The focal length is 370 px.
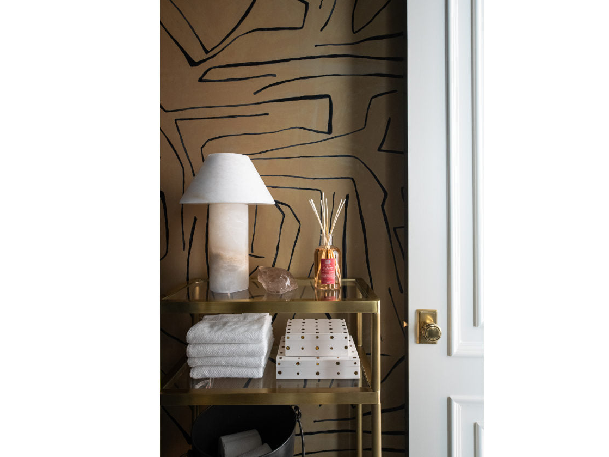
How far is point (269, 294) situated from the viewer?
98 cm

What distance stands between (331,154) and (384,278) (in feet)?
1.43

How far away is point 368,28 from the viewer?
3.85 ft

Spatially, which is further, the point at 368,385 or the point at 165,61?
the point at 165,61

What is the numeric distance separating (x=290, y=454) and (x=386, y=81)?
1100 mm

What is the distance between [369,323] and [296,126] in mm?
679

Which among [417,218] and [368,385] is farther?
[417,218]

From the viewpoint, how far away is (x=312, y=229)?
3.99 feet

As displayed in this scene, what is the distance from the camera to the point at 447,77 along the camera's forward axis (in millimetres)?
1084

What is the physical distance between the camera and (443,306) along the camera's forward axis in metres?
1.09

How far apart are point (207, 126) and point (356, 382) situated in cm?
89

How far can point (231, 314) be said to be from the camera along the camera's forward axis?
0.98m

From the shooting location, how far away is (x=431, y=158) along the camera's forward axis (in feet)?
3.59

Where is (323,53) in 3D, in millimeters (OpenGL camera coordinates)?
(61, 562, -1194)

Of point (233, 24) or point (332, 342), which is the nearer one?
point (332, 342)

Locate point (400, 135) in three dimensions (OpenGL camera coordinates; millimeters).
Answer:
(307, 296, -1184)

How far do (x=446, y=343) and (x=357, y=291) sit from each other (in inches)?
13.1

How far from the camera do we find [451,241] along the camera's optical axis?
42.4 inches

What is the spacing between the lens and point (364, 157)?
1196 millimetres

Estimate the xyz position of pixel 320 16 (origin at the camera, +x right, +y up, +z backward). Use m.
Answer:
(0.05, 0.67, -1.18)

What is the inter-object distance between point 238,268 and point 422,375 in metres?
0.62
